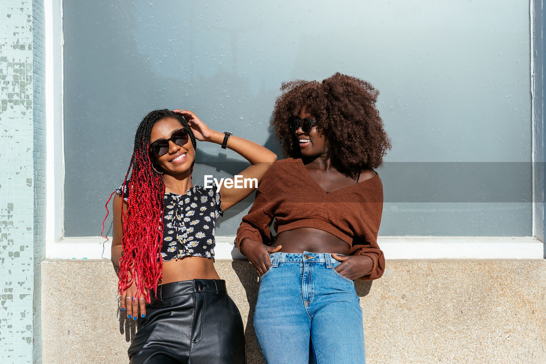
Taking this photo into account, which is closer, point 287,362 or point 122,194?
point 287,362

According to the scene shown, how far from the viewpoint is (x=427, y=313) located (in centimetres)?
311

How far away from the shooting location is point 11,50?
2.97 meters

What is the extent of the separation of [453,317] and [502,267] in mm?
549

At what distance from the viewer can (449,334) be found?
311 cm

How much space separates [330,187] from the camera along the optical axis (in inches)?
108

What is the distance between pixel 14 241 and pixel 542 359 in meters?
4.11

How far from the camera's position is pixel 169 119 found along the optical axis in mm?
2816

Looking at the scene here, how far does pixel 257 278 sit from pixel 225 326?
0.60 meters

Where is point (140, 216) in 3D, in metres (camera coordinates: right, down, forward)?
(-0.88, 0.23, 2.71)

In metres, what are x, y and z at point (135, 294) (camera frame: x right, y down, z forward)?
(-0.89, 0.73, 2.64)

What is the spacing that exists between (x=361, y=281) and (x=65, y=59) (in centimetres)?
298

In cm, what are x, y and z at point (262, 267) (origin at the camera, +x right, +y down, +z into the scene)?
(-7, 54, 257)

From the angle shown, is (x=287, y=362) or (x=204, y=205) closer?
(x=287, y=362)

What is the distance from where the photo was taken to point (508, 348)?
313cm

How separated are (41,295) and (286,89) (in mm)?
2498

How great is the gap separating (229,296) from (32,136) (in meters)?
1.87

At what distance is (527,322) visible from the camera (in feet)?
10.3

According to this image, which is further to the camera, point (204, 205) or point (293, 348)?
point (204, 205)

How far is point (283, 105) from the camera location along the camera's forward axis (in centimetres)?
314

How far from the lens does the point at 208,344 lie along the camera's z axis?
2.48 metres
